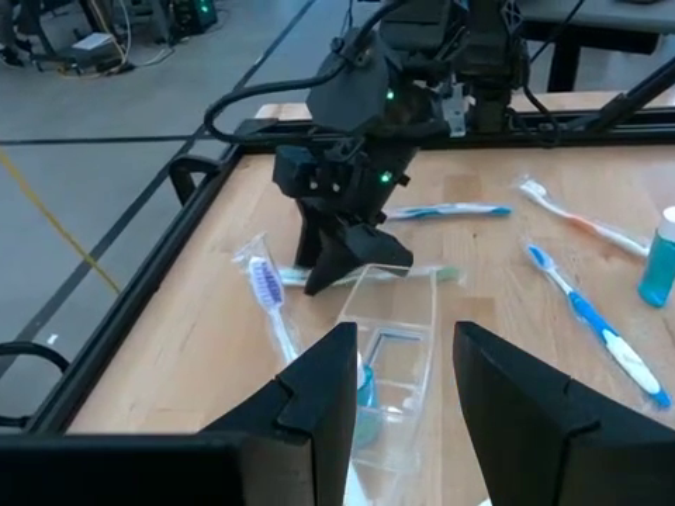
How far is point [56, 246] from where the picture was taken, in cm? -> About 206.7 centimeters.
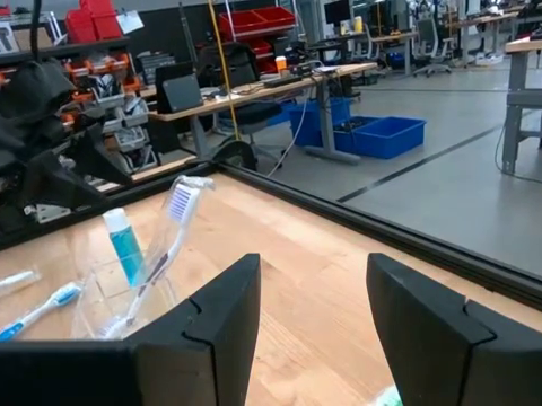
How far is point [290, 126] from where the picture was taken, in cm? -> About 357.8 centimeters.
